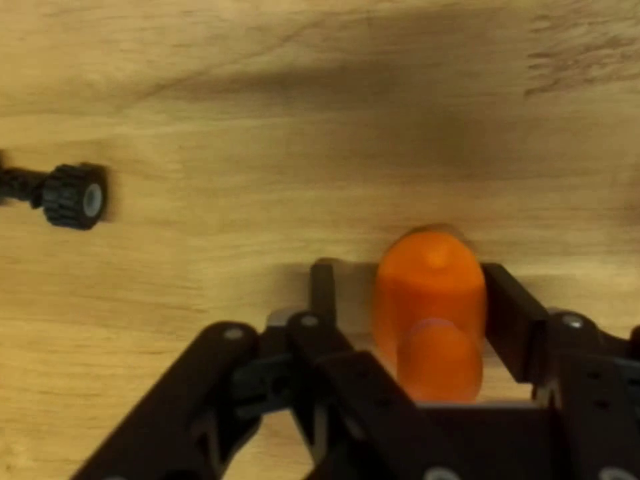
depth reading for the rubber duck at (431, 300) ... 5.7 inches
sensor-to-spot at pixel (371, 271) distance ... 6.8 inches
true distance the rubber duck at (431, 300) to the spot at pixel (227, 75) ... 3.7 inches
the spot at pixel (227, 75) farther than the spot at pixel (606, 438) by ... 3.1 inches
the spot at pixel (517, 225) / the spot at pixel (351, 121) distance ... 2.5 inches
